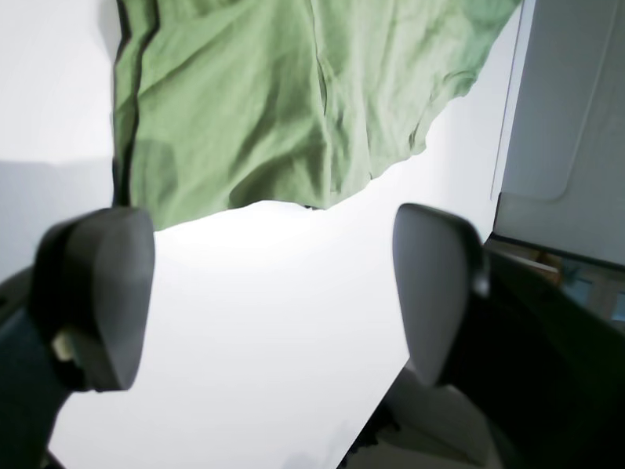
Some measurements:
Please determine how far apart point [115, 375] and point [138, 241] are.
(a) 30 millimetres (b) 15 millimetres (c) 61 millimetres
(a)

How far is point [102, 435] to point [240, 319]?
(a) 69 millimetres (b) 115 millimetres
(b)

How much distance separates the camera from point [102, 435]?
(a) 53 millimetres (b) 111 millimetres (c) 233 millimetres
(c)

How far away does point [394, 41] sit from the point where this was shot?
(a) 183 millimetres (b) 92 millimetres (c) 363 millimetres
(c)

